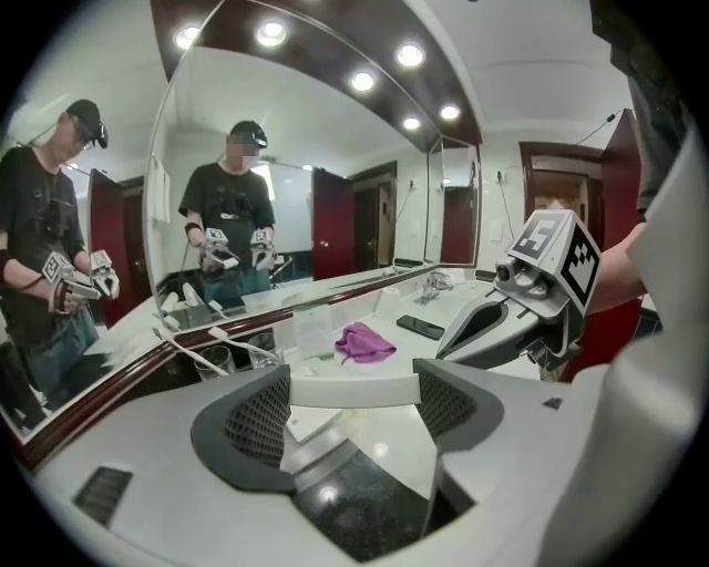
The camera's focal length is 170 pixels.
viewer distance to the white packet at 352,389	6 centimeters
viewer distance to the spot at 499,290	16 centimeters
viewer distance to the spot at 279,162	176 centimeters
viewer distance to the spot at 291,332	43 centimeters
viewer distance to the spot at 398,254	177 centimeters
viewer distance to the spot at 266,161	163 centimeters
